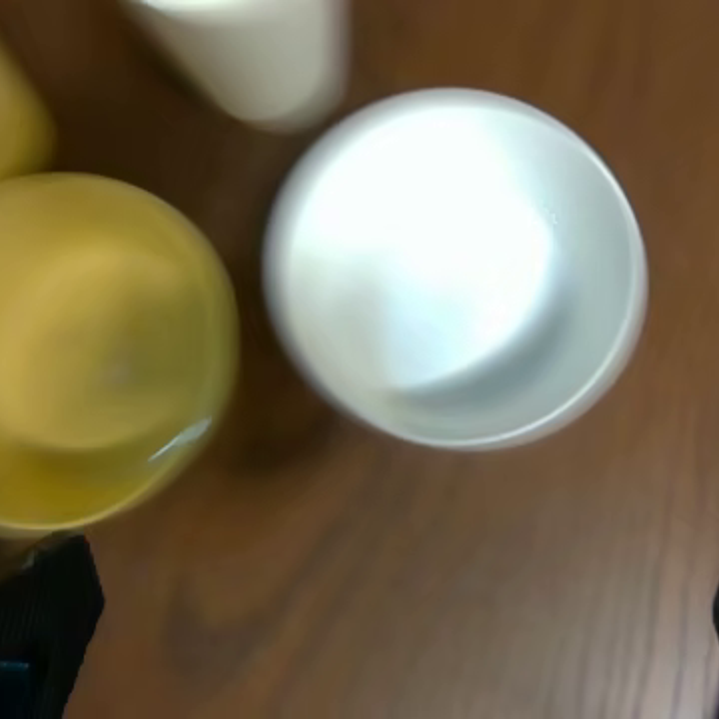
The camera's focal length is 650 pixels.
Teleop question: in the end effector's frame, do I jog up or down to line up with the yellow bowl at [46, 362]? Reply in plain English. You'd move down.
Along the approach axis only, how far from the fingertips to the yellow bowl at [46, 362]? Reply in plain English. Something like 0.161m.
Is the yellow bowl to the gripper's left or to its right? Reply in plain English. It's left for the yellow bowl.
